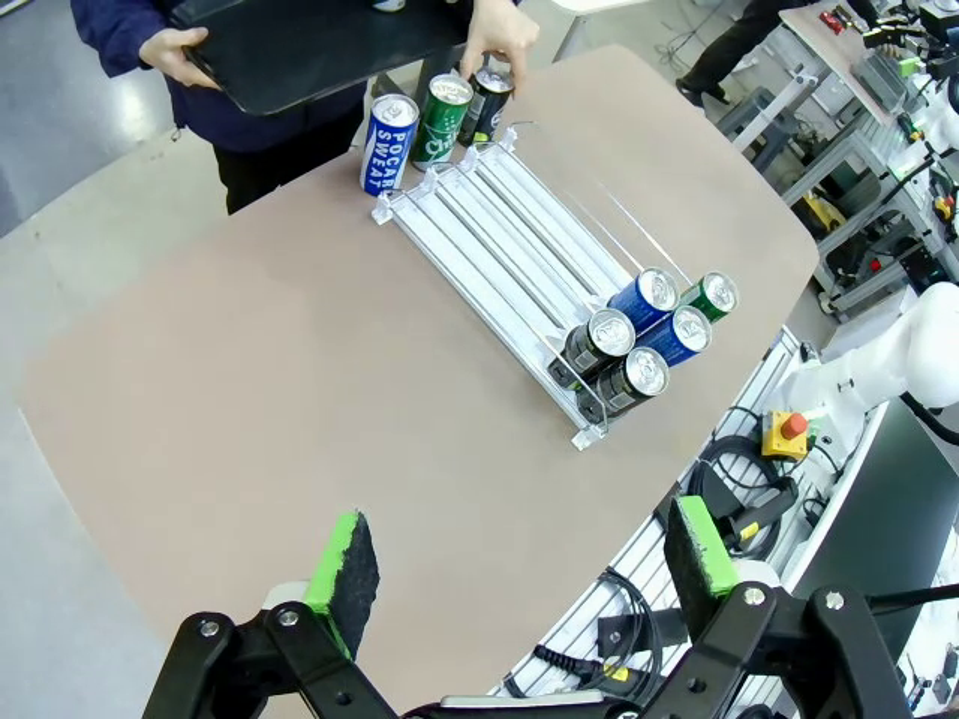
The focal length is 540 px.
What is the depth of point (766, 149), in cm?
208.5
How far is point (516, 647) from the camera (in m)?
0.520
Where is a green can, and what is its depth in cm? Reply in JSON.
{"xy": [714, 295], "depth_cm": 56.9}
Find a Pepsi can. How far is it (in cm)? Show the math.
Pixel: (681, 336)
Endpoints: (662, 319), (689, 355)
Apparent size = √((689 − 662)² + (355 − 319)²) = 45 px
True size ≈ 4.8 cm
Distance = focal length × true size / apparent size = 540 × 4.8 / 45 = 57.6 cm
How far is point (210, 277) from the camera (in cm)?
55.7
